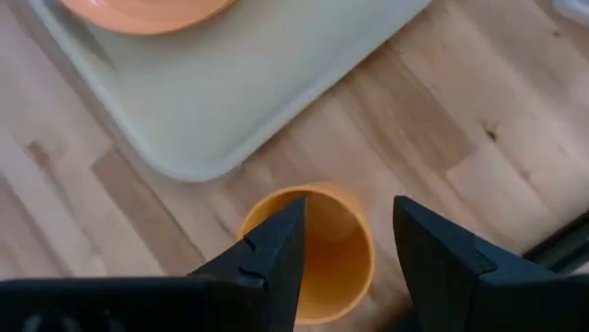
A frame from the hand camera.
The arm brings its fingertips to the orange-tan plate located at (135, 4) by translating the gripper 7.3 inches left, 3.2 inches up and 9.1 inches forward.
In my own camera frame, to point at the orange cup located at (340, 246) I have to go down.
